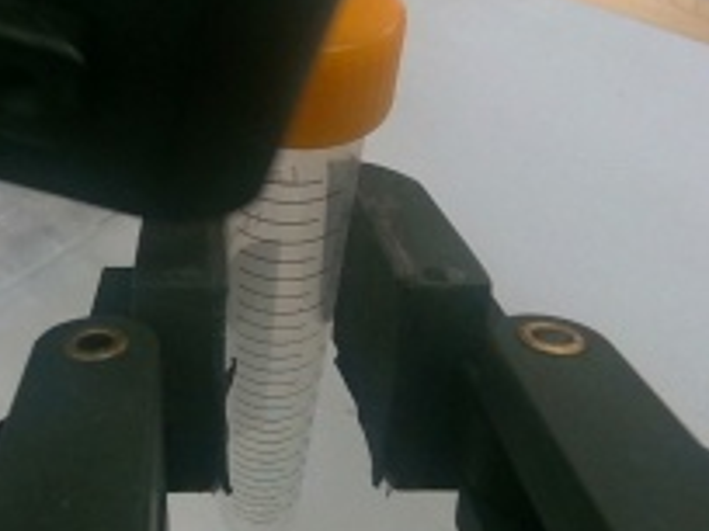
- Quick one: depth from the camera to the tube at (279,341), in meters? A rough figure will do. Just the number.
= 0.09
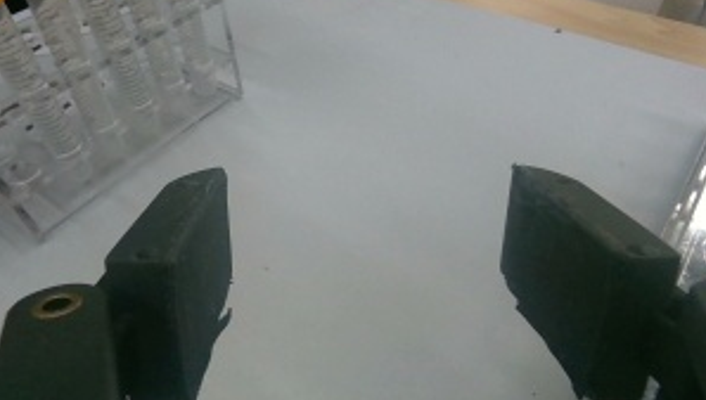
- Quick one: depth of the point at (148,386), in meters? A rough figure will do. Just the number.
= 0.07
